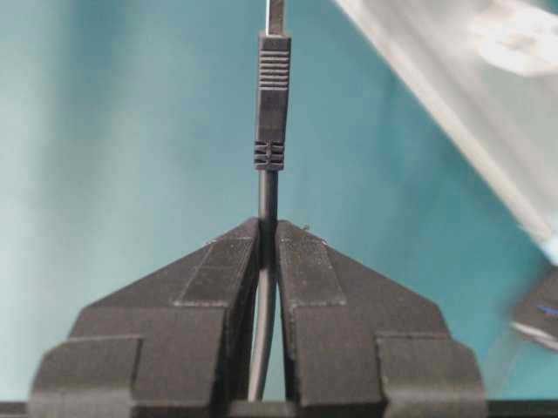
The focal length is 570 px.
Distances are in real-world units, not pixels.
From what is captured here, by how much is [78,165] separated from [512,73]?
8.98 inches

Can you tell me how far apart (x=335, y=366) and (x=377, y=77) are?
9.37 inches

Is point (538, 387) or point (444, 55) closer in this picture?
point (444, 55)

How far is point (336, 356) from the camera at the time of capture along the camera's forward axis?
7.3cm

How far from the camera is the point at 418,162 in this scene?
0.31 m

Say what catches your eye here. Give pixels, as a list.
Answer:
- cable (269, 122)

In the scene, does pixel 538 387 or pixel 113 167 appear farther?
pixel 538 387

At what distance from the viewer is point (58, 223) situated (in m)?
0.31

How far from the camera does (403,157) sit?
1.018 feet

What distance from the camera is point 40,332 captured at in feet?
1.14

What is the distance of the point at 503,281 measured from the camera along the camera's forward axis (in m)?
0.36

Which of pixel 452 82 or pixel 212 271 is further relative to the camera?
pixel 452 82

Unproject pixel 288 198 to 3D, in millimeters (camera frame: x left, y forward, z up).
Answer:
(-7, 315, 10)

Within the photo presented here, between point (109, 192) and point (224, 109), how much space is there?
0.08 m

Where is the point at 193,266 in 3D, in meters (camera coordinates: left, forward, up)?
(0.016, 0.108, -0.009)

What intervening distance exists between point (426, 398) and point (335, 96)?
239 mm

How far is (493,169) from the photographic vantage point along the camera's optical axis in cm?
31.3

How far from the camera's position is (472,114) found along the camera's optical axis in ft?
0.97
